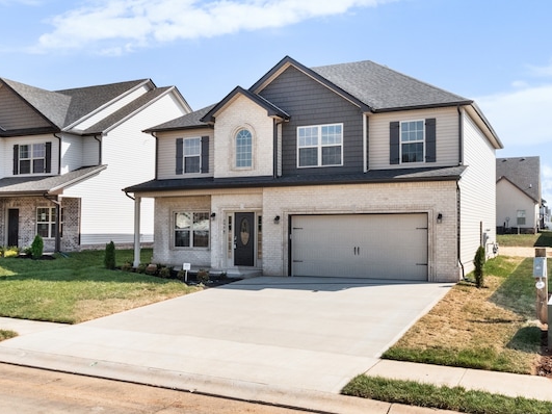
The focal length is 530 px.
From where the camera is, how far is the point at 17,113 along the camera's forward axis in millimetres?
29033

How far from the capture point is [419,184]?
16874 mm

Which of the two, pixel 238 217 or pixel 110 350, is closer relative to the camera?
pixel 110 350

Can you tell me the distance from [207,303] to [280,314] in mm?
2601

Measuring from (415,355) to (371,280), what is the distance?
889cm

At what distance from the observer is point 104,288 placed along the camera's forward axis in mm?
15584

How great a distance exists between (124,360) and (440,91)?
14.6 m

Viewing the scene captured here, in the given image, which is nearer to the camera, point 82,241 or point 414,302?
point 414,302

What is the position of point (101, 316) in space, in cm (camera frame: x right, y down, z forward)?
(-408, 256, 1239)

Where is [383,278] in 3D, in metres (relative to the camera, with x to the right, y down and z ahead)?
(3.58, 2.38, 17.46)

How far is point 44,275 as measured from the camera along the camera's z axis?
18.0 meters

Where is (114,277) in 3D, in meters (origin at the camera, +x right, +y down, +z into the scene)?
(-5.45, 2.37, 17.91)

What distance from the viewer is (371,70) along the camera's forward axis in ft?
72.4

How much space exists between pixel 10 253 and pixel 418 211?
1804 cm

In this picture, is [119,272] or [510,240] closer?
[119,272]

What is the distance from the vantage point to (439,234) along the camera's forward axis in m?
16.6

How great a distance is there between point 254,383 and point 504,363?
3.80 m

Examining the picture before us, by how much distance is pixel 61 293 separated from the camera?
48.3 feet

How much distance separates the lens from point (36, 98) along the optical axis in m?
29.6

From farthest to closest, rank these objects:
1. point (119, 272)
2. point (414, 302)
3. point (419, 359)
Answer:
point (119, 272) → point (414, 302) → point (419, 359)

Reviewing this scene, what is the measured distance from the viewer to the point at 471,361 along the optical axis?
26.0 feet

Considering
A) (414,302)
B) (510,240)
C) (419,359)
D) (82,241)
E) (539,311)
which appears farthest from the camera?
(510,240)

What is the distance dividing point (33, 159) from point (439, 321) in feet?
79.9
